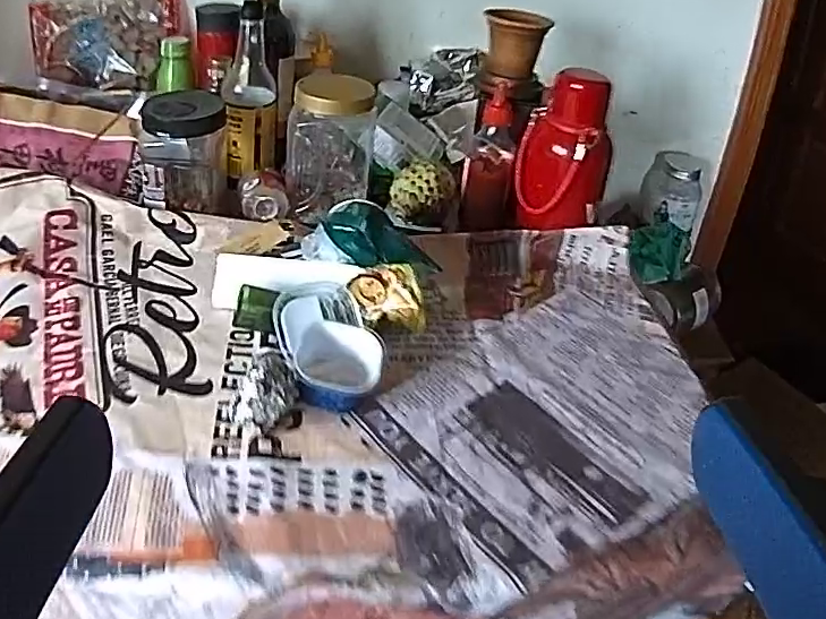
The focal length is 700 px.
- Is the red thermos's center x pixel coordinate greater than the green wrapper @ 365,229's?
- yes
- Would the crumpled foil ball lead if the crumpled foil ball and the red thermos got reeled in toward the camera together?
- yes
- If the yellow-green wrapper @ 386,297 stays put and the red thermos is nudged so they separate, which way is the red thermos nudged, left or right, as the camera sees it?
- right
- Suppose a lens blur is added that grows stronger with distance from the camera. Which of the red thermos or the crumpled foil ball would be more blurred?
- the red thermos
